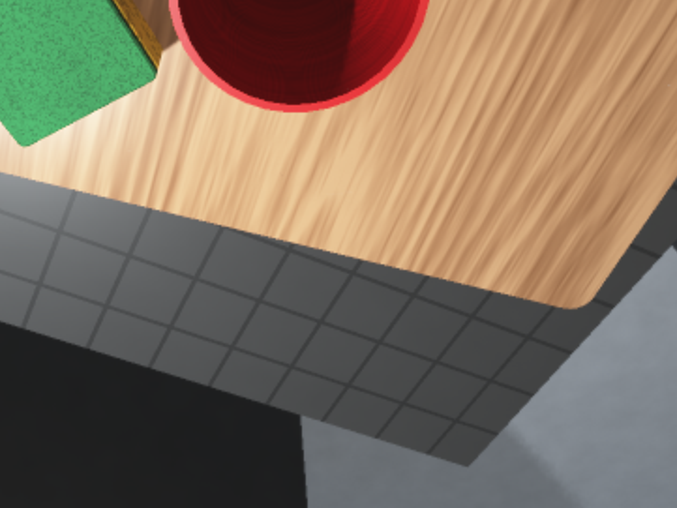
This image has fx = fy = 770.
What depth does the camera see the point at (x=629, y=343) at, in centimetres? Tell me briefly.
The camera sees the point at (x=629, y=343) at a depth of 156.5 centimetres.
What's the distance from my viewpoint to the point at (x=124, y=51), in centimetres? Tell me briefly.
The point at (x=124, y=51) sits 30.8 centimetres from the camera.
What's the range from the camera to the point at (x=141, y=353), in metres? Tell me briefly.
In this image, the depth of the point at (x=141, y=353) is roughly 0.452 metres.
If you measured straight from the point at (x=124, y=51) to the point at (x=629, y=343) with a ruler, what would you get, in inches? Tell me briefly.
Going straight from the point at (x=124, y=51) to the point at (x=629, y=343) covers 56.5 inches.
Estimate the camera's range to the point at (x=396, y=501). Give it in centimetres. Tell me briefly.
Along the camera's viewing axis, the point at (x=396, y=501) is 179.8 centimetres out.
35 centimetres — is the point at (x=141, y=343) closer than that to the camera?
No.
